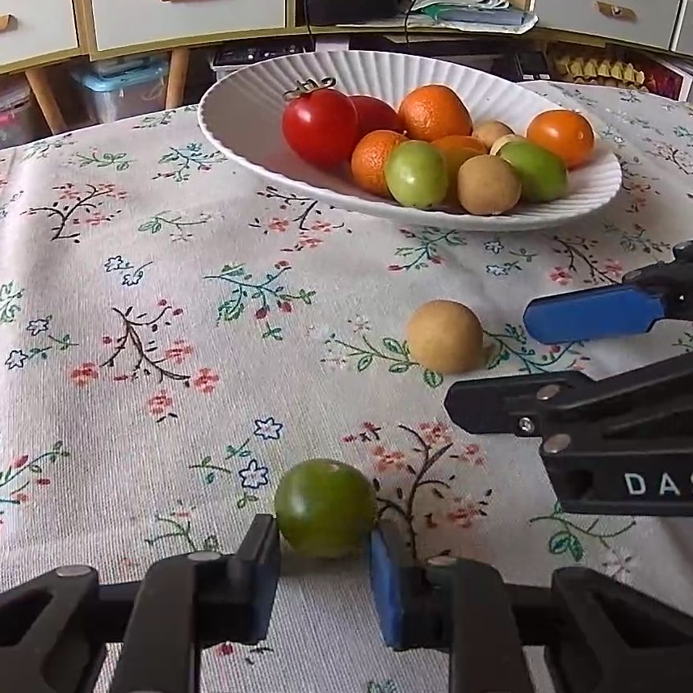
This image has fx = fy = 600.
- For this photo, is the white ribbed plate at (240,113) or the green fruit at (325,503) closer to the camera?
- The green fruit.
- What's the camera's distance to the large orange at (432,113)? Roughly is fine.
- 28 cm.
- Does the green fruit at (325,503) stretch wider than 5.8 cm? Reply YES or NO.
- NO.
